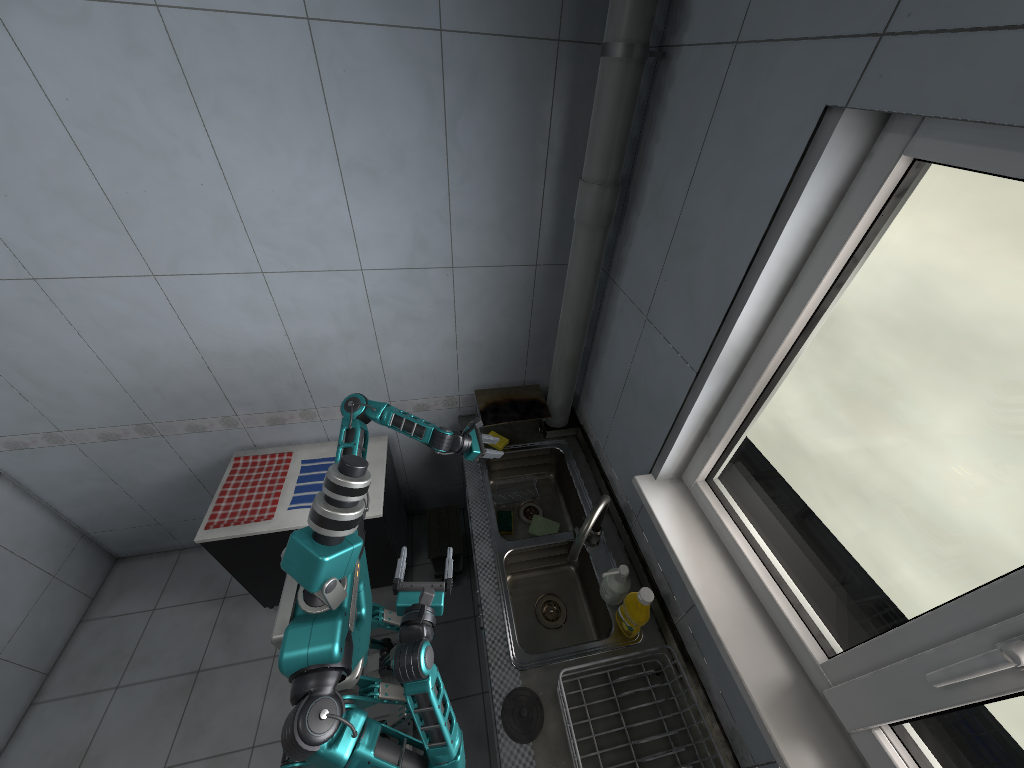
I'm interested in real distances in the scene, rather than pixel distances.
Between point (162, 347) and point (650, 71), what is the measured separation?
1737 millimetres

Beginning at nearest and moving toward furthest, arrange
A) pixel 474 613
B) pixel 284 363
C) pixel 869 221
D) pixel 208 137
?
pixel 869 221 < pixel 208 137 < pixel 284 363 < pixel 474 613

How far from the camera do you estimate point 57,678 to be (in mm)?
1576

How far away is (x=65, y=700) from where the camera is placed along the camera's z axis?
1525 mm

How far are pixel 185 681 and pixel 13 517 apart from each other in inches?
37.88

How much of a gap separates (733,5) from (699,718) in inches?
63.76

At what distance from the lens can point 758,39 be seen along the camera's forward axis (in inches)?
26.28

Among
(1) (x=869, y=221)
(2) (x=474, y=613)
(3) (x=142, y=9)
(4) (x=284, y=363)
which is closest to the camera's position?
(1) (x=869, y=221)

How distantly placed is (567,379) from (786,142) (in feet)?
3.214

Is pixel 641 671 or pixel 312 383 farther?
pixel 312 383

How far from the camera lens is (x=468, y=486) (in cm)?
147.3

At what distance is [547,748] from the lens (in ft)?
3.008

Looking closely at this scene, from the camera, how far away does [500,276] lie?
1352 mm

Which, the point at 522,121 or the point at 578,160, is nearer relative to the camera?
the point at 522,121

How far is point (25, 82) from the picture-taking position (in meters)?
0.834

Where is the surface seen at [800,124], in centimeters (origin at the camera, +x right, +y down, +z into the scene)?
(46.9, -42.2, 60.7)

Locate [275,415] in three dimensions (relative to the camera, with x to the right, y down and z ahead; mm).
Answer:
(-987, 131, 1558)

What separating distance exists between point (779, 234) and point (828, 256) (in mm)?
98

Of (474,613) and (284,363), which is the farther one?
(474,613)

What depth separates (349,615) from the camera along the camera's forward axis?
83.1 centimetres

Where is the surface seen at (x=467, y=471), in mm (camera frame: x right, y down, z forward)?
(-182, 358, 1527)

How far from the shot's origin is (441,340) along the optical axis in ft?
4.852

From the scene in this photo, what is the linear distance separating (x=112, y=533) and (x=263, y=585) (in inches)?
35.64
